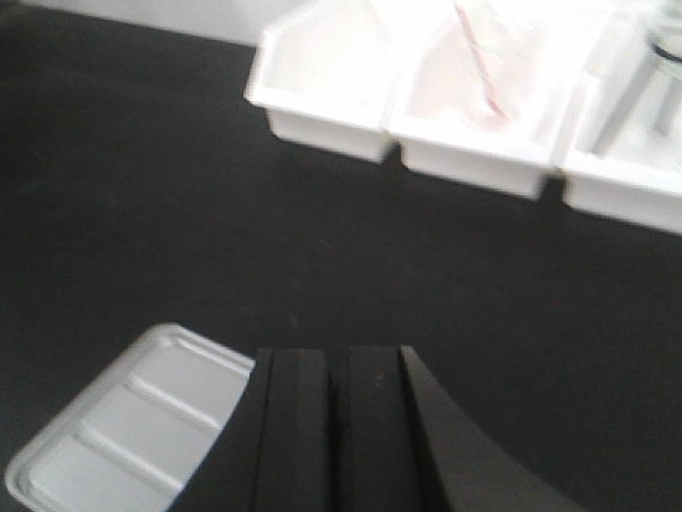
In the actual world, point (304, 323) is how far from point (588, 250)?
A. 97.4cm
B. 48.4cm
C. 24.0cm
C.

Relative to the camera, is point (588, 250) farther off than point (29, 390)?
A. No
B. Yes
B.

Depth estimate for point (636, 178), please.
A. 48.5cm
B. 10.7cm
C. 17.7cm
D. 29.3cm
A.

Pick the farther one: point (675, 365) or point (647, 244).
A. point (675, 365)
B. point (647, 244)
B.

